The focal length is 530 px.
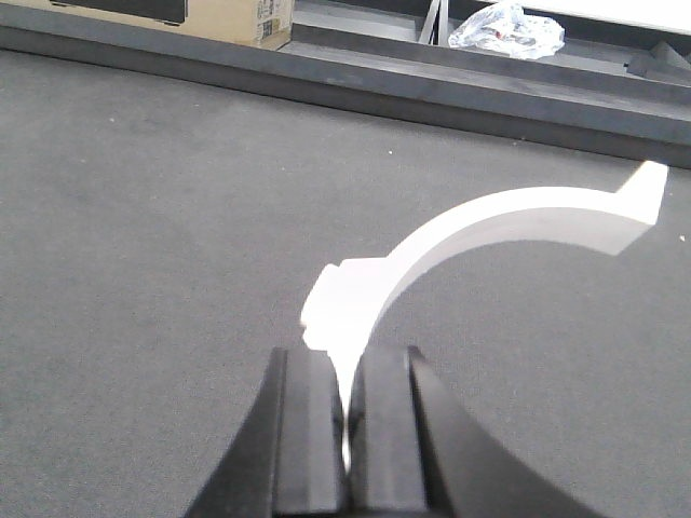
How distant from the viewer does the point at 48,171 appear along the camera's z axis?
65.3cm

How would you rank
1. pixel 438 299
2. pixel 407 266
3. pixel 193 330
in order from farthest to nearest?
1. pixel 438 299
2. pixel 193 330
3. pixel 407 266

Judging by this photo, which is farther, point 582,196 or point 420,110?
point 420,110

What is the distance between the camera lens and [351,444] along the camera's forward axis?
85 mm

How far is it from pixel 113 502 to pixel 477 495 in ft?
1.184

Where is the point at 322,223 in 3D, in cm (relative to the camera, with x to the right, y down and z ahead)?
(-2.5, -2.0, 62.8)

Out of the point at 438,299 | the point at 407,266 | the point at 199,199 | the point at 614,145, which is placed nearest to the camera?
the point at 407,266

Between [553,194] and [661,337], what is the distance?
0.461 metres

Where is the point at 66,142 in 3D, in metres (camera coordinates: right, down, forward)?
(-0.362, -0.129, 0.708)

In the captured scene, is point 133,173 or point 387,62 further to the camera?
point 387,62

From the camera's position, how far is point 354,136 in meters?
0.808

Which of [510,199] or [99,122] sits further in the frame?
[99,122]

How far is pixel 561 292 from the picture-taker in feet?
1.872

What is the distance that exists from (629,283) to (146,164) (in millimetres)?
593

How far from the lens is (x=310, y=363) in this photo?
10.4 cm

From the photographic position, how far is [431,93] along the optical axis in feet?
2.725

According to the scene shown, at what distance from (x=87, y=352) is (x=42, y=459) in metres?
0.096

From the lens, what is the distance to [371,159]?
760 millimetres

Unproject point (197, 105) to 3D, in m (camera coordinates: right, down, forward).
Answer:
(-0.226, -0.211, 0.833)

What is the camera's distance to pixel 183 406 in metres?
0.419

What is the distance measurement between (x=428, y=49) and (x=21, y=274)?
2.647ft

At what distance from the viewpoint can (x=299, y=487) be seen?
7.8cm

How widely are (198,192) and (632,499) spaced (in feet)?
1.729
